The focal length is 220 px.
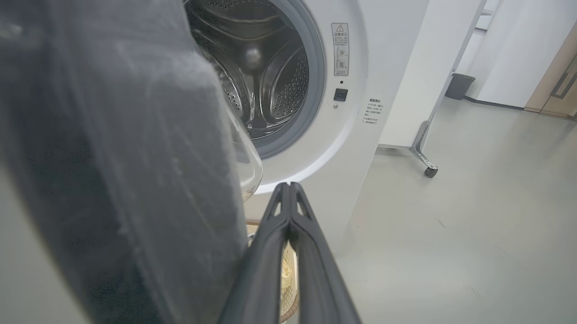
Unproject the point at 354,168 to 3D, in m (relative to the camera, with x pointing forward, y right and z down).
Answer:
(0.461, 0.139, 0.026)

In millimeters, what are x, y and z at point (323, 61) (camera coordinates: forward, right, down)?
(365, 60, -157)

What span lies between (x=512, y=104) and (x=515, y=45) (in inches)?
31.27

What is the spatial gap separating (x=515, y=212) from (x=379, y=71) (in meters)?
1.088

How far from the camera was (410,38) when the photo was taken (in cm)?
33.4

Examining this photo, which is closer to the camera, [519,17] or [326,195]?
[326,195]

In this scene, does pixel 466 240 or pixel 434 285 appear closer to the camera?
pixel 434 285

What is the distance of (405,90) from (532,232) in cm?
77.1

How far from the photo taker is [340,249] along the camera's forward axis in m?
0.670

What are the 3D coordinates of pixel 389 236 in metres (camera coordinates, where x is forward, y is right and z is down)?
(0.737, 0.343, 0.270)

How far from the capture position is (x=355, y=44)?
1.148 ft

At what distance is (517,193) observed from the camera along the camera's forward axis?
1.061 m

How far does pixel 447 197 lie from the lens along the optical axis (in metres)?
0.969

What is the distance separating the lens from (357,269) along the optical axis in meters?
0.619

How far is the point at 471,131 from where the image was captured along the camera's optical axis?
1807 mm

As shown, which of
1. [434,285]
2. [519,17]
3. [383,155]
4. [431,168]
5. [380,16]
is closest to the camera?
[380,16]

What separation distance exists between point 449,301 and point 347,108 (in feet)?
1.950

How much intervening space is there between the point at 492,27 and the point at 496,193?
2.805 meters

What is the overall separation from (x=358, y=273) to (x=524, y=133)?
8.005 ft

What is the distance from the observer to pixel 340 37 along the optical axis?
0.346 meters

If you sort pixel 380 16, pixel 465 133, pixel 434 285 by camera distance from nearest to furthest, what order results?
pixel 380 16, pixel 434 285, pixel 465 133

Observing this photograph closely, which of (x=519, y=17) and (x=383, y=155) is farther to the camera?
(x=519, y=17)

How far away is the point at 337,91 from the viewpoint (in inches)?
15.40
